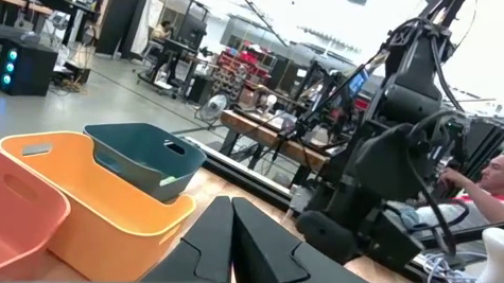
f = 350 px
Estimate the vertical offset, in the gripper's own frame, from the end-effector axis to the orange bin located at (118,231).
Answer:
down: 10.9 cm
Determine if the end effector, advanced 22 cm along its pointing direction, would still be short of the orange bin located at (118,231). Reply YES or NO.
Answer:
NO
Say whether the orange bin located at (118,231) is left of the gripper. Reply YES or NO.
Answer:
YES
